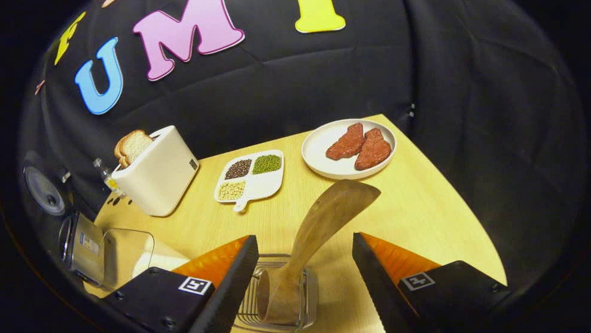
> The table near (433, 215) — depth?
221 mm
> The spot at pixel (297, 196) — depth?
338 mm
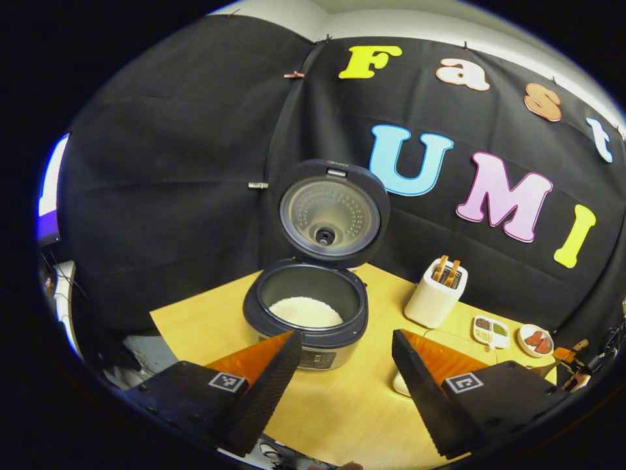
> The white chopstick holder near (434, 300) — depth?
450 mm
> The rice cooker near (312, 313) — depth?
445 mm
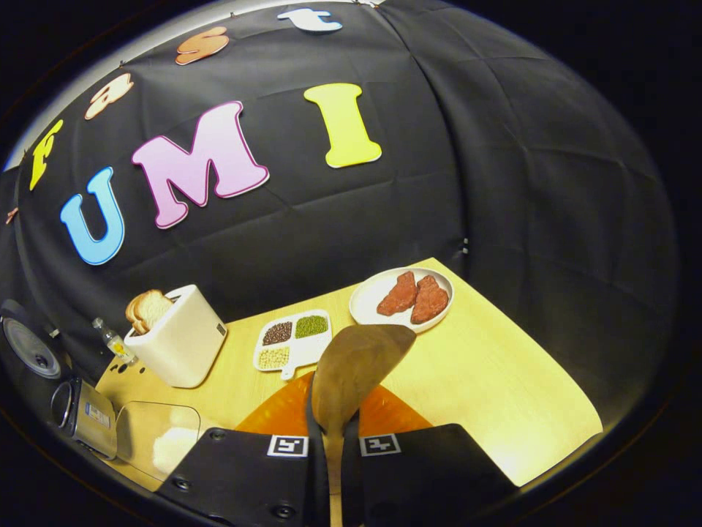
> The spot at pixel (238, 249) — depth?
574 mm
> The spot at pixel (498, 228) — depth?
635 mm
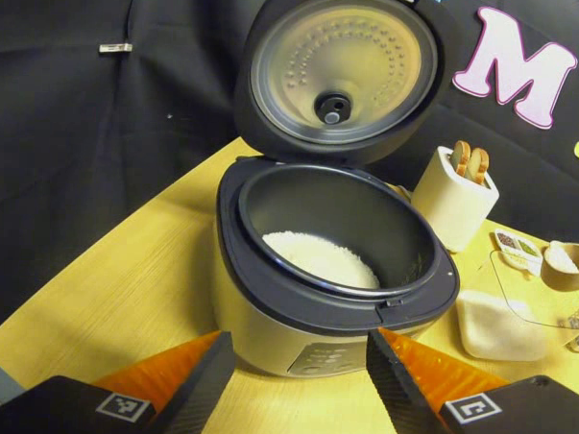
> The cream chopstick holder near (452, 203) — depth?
502 mm
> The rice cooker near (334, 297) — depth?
217 mm
